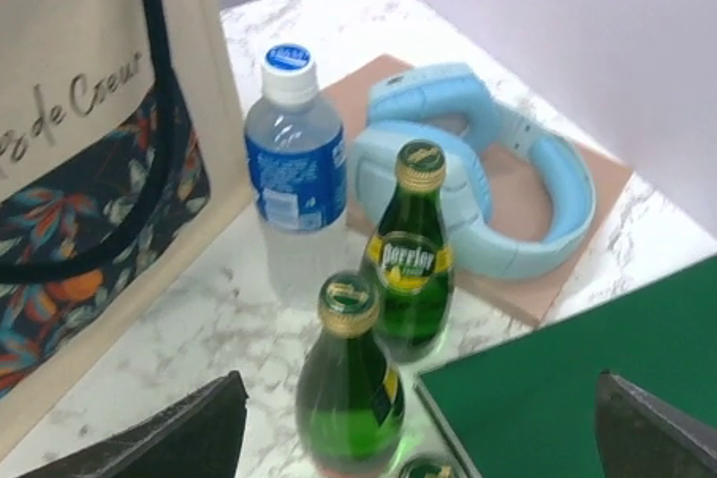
[request] Scanning this image left to right, as in English, would you reach the bag seen at [86, 157] before or after the centre?
[reply] before
[request] If this photo were cropped to just its right half, would most of the bag seen at [86, 157] survive the crop?
[reply] no
